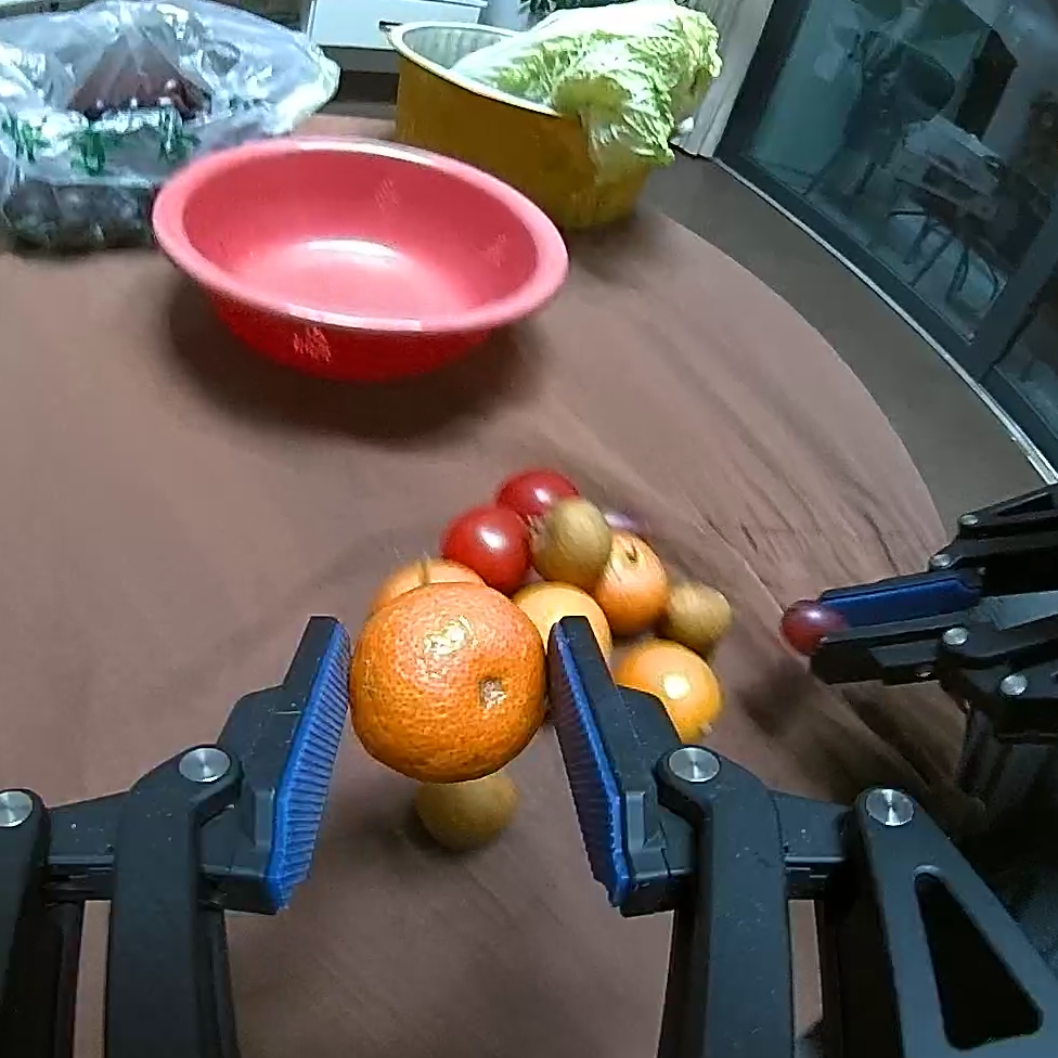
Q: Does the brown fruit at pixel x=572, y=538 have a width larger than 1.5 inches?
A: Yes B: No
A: B
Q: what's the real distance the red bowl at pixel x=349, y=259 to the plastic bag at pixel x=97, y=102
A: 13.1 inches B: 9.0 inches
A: B
